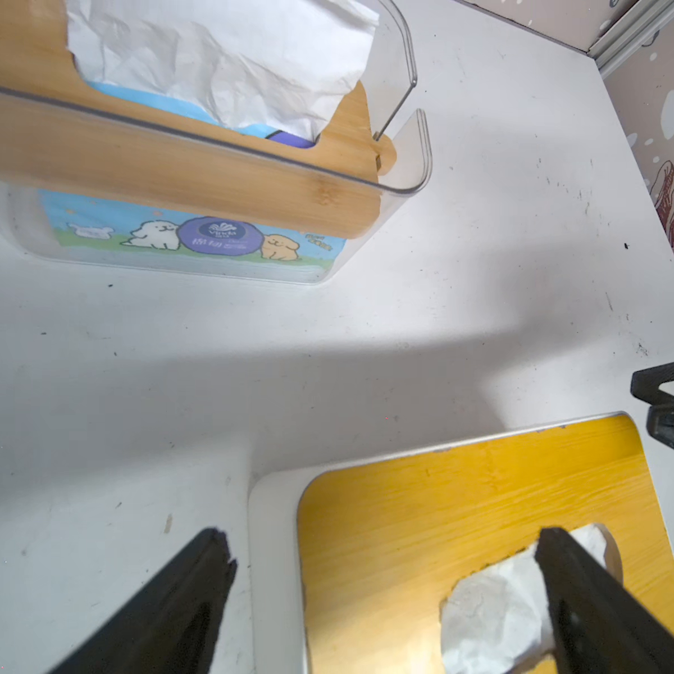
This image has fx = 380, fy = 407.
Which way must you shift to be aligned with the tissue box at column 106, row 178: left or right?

left

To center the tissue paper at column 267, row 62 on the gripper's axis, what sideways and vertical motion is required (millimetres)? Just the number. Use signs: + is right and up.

-50, 110

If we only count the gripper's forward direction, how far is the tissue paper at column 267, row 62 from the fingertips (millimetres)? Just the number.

127

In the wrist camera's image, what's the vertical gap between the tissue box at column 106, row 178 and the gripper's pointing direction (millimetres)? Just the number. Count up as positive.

71

